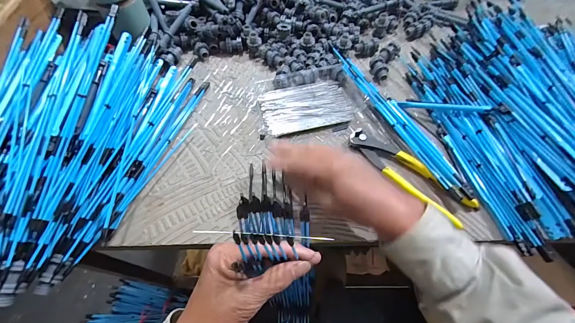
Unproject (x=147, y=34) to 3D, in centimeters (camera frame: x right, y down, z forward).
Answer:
(-17.6, -15.9, 34.8)

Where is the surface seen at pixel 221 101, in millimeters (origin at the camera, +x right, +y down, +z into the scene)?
(-102, -93, 428)

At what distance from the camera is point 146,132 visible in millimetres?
365

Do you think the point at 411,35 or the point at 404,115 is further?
the point at 411,35

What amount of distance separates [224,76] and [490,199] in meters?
0.410

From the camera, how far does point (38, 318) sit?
915 millimetres

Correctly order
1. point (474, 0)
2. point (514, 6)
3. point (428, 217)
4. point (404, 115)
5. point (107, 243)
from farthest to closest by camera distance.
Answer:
1. point (474, 0)
2. point (514, 6)
3. point (404, 115)
4. point (107, 243)
5. point (428, 217)

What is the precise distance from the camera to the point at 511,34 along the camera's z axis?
397 mm

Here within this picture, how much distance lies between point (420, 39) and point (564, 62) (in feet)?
0.656

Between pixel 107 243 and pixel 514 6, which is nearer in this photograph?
pixel 107 243

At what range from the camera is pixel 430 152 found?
352mm

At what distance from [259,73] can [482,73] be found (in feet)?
1.074

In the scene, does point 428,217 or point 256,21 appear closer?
point 428,217

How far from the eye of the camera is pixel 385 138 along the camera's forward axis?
38.8cm

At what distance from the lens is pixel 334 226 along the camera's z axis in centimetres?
32.4

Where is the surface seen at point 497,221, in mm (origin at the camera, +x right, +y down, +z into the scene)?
(241, 69, 318)

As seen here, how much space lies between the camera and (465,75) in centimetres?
39.9

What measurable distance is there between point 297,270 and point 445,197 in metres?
0.216

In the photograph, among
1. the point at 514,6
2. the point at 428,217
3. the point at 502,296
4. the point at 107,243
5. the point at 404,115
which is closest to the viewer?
the point at 502,296

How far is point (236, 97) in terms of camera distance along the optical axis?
1.414 feet

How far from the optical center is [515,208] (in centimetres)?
31.5

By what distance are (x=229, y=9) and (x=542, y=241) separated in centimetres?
51.5

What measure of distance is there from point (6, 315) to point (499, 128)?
1410mm
